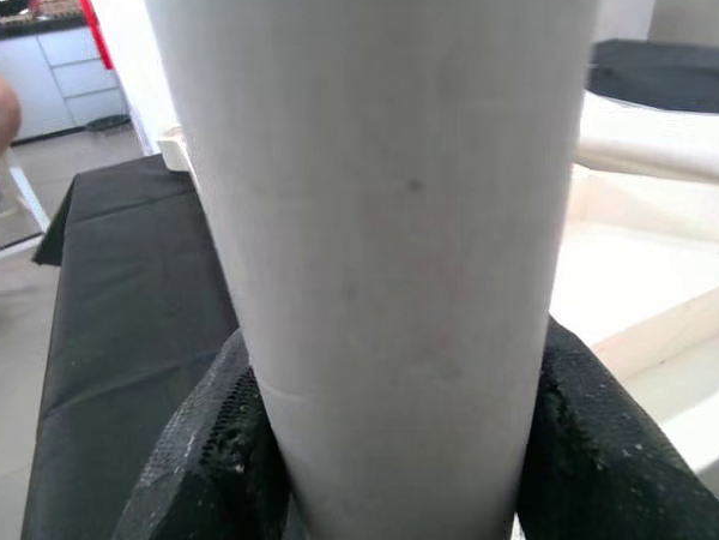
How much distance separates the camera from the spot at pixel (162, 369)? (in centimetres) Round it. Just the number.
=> 30
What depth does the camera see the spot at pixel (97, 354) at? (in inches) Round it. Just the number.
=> 12
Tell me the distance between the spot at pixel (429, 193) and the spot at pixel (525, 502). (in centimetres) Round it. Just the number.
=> 5
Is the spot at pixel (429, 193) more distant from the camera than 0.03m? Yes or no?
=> yes
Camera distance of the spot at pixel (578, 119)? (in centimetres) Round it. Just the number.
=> 5
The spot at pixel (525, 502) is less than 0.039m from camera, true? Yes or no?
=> no
